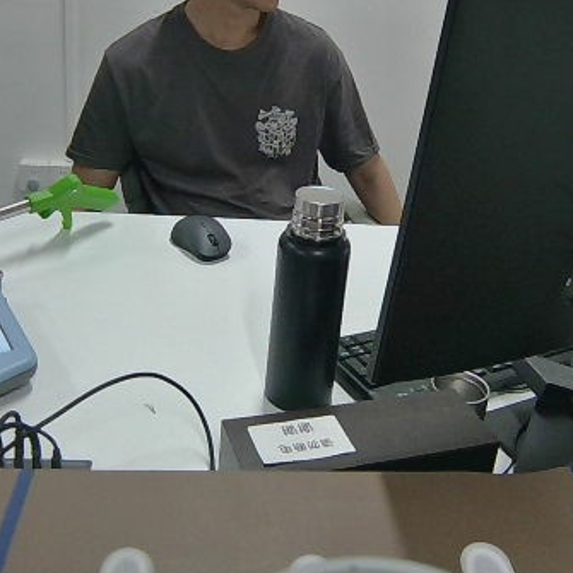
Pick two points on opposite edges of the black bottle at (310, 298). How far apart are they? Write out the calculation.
True size ≈ 6.6 cm
Opposite edges: (275, 295), (343, 302)
Size in the image = √((343 − 275)² + (302 − 295)²) = 68 px
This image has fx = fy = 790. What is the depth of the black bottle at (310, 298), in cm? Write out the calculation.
Depth = focal length × true size / size in the image = 790 × 6.6 / 68 = 76.7 cm
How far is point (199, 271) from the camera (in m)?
1.061
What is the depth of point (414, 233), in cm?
56.5
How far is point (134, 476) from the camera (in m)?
0.548
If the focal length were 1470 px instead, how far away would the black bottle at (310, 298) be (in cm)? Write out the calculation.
Depth = focal length × true size / size in the image = 1470 × 6.6 / 68 = 142.7 cm
